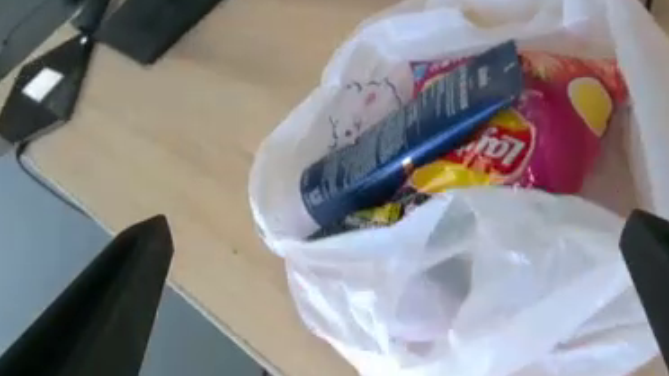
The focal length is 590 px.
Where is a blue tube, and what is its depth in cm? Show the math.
Pixel: (353, 179)
Edges: (308, 210), (518, 68)
Apparent size = √((518 - 308)² + (210 - 68)²) = 254 px
Actual size ≈ 16.2 cm
Distance = focal length · actual size / apparent size = 590 · 16.2 / 254 = 37.6 cm
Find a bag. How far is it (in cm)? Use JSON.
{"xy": [428, 303], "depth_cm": 29.4}
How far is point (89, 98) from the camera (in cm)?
81.6
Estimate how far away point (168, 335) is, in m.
1.773
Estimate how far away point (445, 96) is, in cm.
36.9
